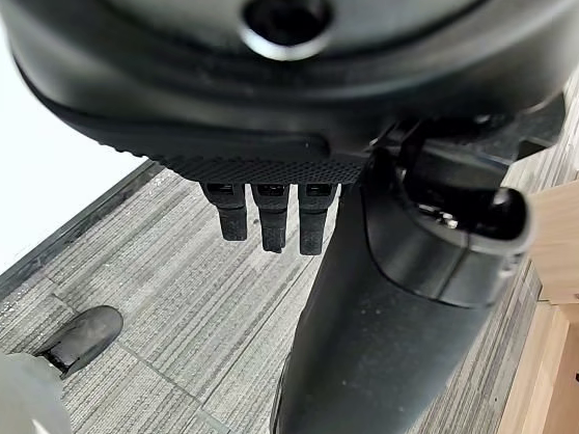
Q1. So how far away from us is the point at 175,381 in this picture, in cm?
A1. 55.2 cm

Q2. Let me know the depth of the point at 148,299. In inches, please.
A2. 22.2 in

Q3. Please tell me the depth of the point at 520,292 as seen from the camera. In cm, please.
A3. 110.6 cm

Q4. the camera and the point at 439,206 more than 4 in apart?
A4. no

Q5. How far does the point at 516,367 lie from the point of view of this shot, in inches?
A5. 40.0 in

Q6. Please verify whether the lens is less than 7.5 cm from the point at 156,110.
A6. yes

